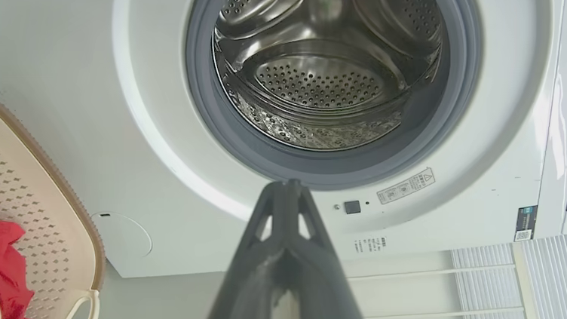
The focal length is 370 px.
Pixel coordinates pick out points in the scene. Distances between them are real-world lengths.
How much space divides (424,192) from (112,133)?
446 millimetres

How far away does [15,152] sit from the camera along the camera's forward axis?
17.42 inches

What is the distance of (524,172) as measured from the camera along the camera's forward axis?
0.471 metres

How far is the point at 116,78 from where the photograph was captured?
47.2 centimetres

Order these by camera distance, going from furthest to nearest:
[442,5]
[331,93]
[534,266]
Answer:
[534,266] → [331,93] → [442,5]

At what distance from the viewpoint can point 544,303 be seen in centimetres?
142.1

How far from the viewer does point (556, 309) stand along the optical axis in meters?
1.394

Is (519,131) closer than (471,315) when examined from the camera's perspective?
Yes

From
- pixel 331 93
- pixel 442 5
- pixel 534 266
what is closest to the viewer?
pixel 442 5

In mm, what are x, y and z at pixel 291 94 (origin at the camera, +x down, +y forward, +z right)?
(-88, 508, 10)

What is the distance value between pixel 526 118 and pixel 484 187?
0.343ft

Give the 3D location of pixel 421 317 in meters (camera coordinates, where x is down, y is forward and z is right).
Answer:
(0.690, 1.585, 0.603)

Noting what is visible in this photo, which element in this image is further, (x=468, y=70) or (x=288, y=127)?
(x=288, y=127)

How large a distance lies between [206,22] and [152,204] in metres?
0.296

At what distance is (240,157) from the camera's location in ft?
1.757

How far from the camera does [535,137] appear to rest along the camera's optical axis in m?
0.444

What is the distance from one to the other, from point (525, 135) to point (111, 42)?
0.509 meters

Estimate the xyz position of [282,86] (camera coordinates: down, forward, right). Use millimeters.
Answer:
(-98, 503, -2)

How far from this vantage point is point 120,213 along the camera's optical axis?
1.985 feet

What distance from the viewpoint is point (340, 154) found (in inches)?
21.34

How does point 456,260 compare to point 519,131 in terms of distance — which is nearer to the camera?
point 519,131

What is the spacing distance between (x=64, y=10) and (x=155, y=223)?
0.331 m

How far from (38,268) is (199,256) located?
0.235 meters
